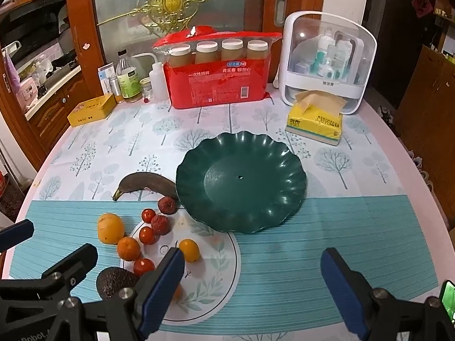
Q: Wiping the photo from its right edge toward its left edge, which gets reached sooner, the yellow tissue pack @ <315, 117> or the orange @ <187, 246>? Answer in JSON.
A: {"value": "the yellow tissue pack"}
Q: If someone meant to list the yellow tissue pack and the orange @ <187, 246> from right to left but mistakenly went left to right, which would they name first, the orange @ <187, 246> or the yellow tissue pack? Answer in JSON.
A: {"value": "the orange"}
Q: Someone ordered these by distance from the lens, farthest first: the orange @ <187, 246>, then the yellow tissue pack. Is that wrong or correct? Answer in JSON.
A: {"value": "wrong"}
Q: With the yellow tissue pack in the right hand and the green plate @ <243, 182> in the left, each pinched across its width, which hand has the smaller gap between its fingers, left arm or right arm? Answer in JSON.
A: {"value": "right arm"}
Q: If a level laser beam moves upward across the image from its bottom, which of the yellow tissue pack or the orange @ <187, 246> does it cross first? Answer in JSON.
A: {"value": "the orange"}
